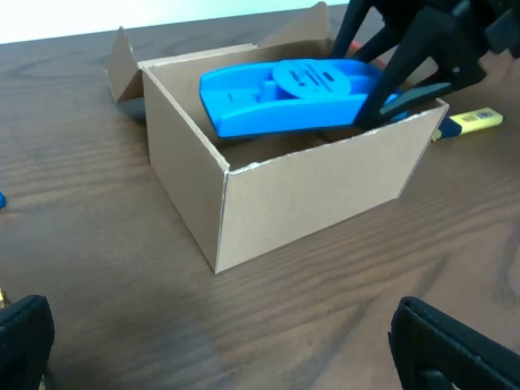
1. Is the horizontal gap from the yellow highlighter at (x=467, y=123) to the right edge bigger than half the image width?
No.
2. Seen through the front of a slide of this image, which side holds the yellow highlighter at (x=467, y=123), right or left?
Right.
